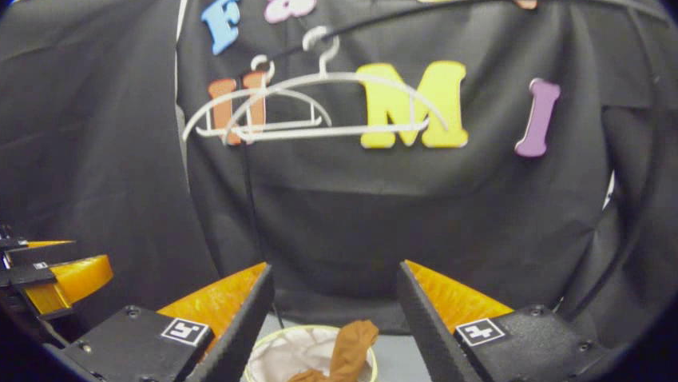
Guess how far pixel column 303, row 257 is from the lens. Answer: Maybe 1.066m.
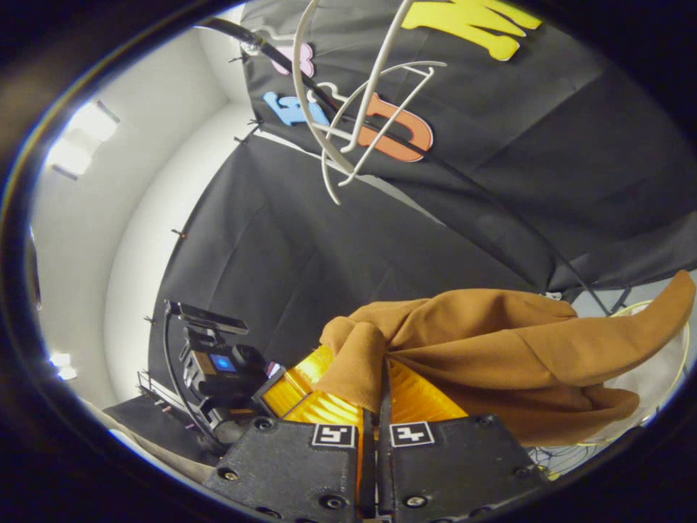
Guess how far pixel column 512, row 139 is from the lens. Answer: Maybe 0.421m.
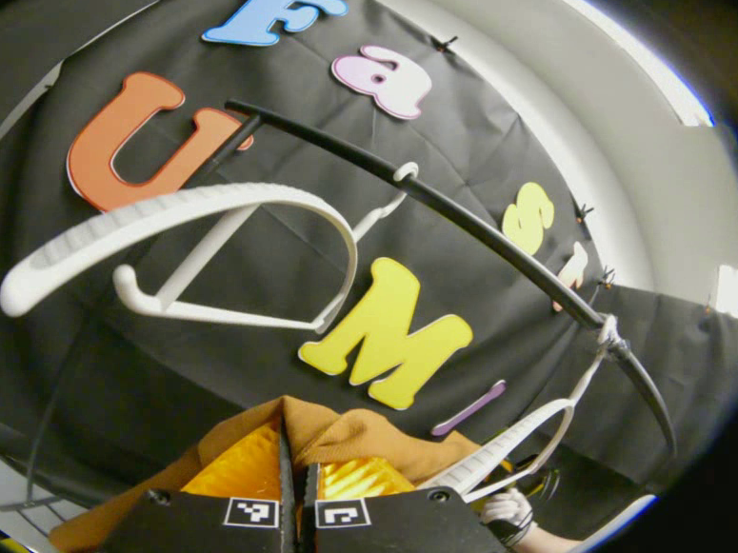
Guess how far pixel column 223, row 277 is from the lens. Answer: Maybe 0.455m.
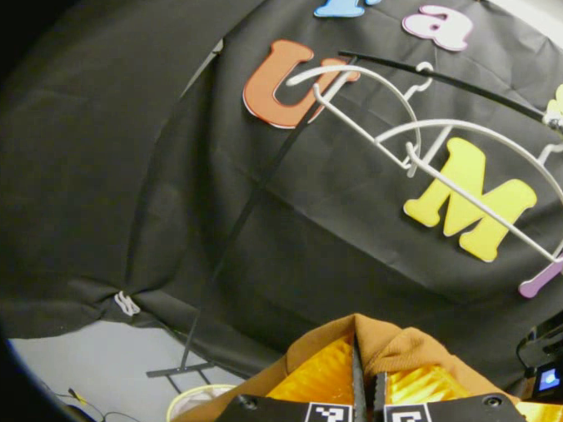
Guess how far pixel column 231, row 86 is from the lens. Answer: Maybe 0.733m.
